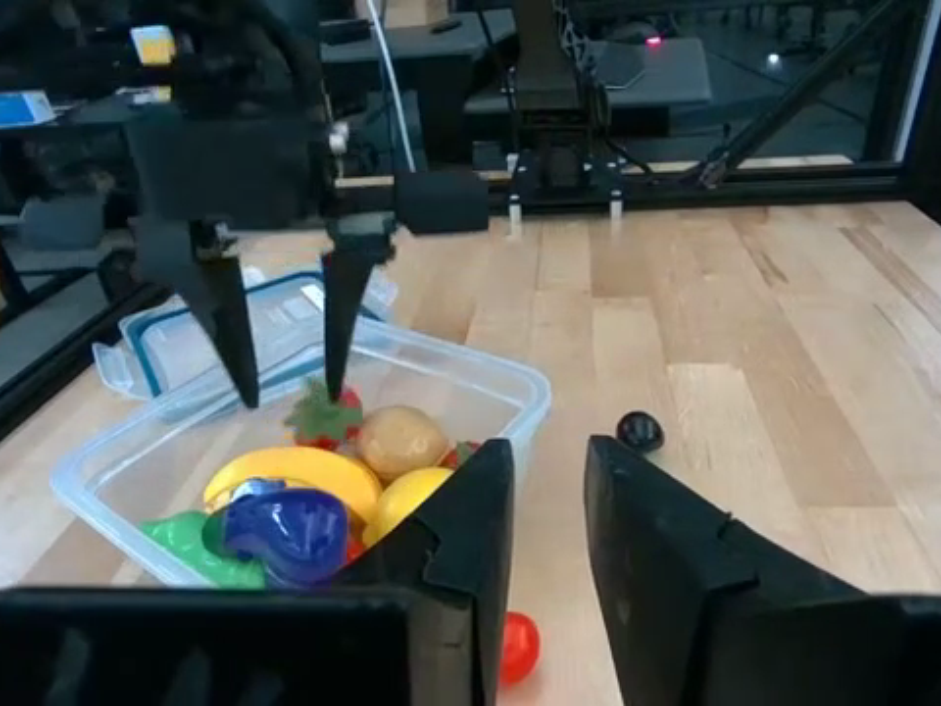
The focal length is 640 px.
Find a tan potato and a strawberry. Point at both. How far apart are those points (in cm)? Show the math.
Tan potato: pixel (402, 442), depth ≈ 32.0 cm
Strawberry: pixel (324, 420), depth ≈ 32.5 cm
Difference across the image ≈ 4.2 cm
Depth difference = 32.5 - 32.0 = 0.5 cm
Total distance = sqrt(difference across the image^2 + depth difference^2) = sqrt(4.2^2 + 0.5^2) = 4.2 cm
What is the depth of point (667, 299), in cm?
50.3
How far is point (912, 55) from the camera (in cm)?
62.9
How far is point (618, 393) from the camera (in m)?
0.400
